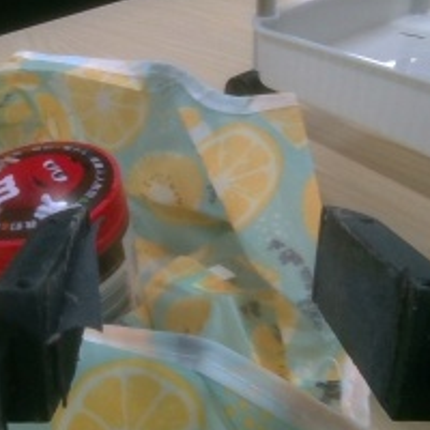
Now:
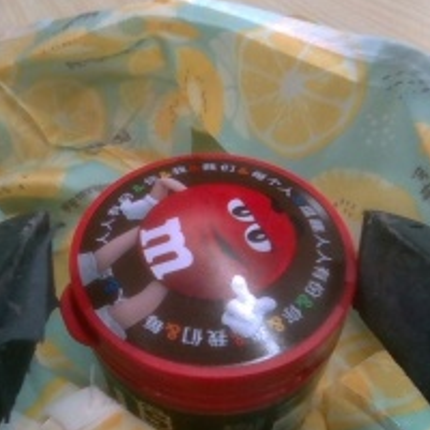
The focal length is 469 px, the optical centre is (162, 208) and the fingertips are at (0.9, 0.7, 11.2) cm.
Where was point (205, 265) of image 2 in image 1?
[26, 193]
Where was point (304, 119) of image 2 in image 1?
[116, 122]
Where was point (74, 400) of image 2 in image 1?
out of view
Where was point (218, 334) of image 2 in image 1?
[31, 222]
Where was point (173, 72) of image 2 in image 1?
[38, 116]
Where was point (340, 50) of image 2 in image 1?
[127, 72]
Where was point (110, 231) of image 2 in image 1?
out of view
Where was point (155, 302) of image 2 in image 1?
out of view
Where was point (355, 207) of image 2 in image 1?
[164, 176]
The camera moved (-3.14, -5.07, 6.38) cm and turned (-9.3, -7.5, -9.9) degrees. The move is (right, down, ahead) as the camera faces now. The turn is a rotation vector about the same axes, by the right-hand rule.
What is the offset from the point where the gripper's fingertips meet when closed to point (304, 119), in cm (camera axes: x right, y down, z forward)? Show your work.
In image 1: (116, 122)
Lens distortion: small
Corrected for the turn = (116, 122) rotated by (9.3, 7.5, 9.9) degrees = (200, 39)
Shift in x = 200 - 304 = -104 px
Pixels from centre = 200 - 162 = 38 px
Depth = (focal length × move right - pixels from centre × move ahead) / shift = (469 × (-3.14) - 38 × 6.38) / (-104) = (-1472.66 - 242.44) / (-104) = -1715.1 / (-104) = 16.5 cm
Right of the camera = (x - centre x) × depth / focal length = (304 - 162) × 16.5 / 469 = 5.0 cm
Down from the camera = (y - centre y) × depth / focal length = (119 - 208) × 16.5 / 469 = -3.1 cm
Offset = (right, down, depth) - fingertips = (5.0, -3.1, 16.5) - (0.9, 0.7, 11.2) = (4.1, -3.8, 5.3) cm
Between the fingers? no
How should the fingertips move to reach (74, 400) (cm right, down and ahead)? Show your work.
In image 1: out of view, so can't triangulate
Depth by eye ≈ 8.8 cm
Right of the camera = (x - centre x) × depth / focal length = (74 - 162) × 8.8 / 469 = -1.7 cm
Down from the camera = (y - centre y) × depth / focal length = (400 - 208) × 8.8 / 469 = 3.6 cm
Offset = (right, down, depth) - fingertips = (-1.7, 3.6, 8.8) - (0.9, 0.7, 11.2) = (-2.6, 2.9, -2.4) cm
Between the fingers? no
